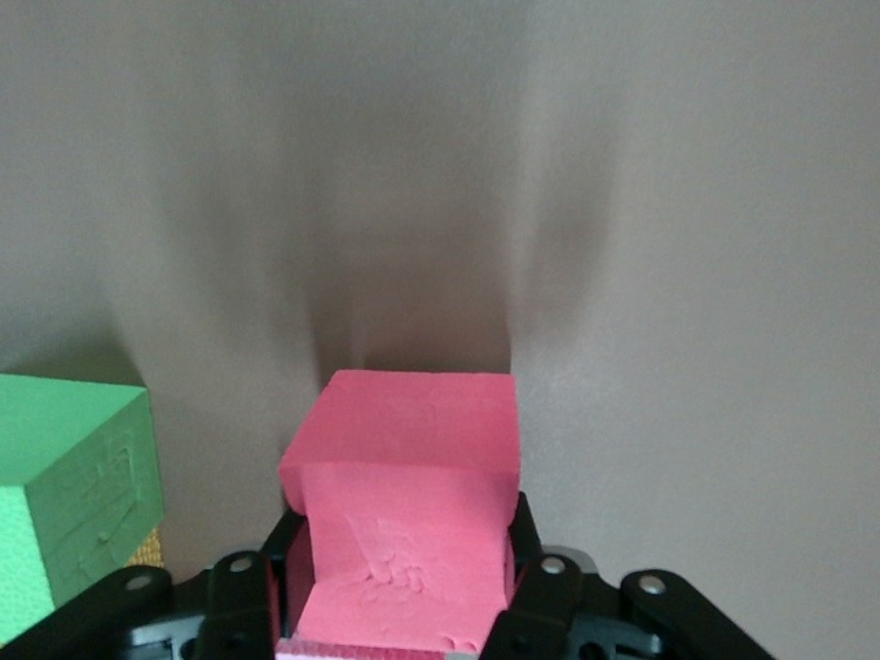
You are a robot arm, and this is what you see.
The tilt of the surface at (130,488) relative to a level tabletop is 89°.
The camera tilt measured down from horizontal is 70°.
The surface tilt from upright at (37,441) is 2°.
